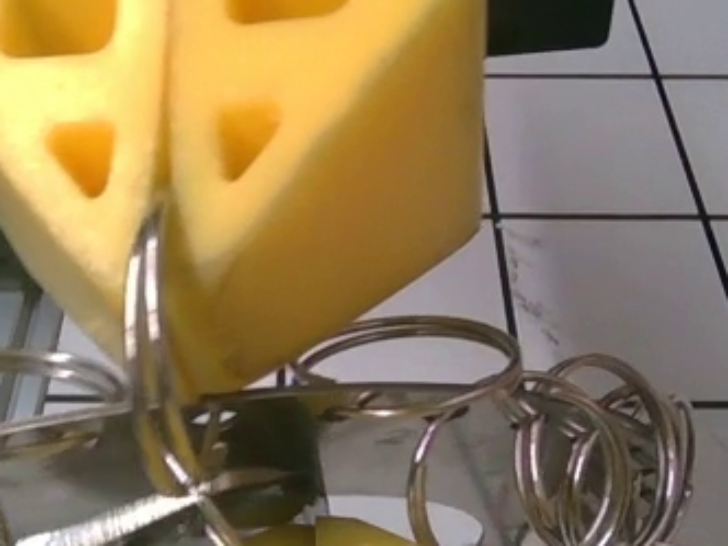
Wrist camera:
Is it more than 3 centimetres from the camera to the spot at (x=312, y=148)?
yep
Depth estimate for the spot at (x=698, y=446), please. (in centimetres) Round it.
~36 centimetres
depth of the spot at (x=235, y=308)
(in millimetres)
~63 millimetres
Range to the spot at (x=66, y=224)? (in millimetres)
~61 millimetres
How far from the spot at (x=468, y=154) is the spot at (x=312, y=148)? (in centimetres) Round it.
~2 centimetres
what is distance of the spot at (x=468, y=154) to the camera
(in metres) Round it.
~0.08 metres
